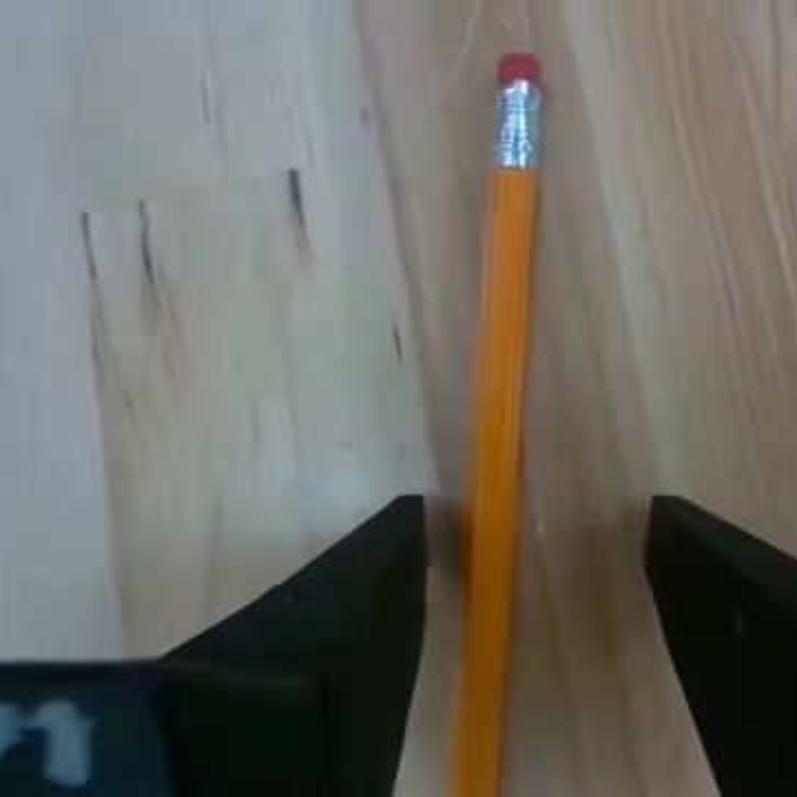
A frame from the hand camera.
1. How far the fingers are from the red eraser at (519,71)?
66 millimetres
